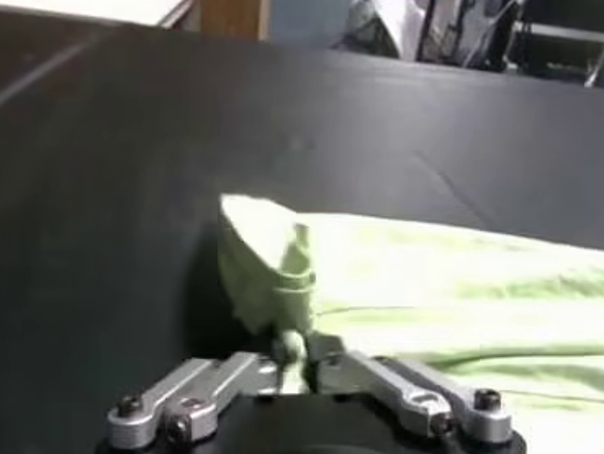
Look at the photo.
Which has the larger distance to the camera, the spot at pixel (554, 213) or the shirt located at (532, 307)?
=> The spot at pixel (554, 213).
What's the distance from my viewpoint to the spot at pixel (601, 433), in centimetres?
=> 24.1cm.
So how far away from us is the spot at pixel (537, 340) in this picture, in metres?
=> 0.260m.
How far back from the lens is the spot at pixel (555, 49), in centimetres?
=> 375.5cm.
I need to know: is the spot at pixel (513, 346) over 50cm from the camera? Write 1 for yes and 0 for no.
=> 0
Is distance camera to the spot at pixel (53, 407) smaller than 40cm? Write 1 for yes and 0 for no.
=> 1
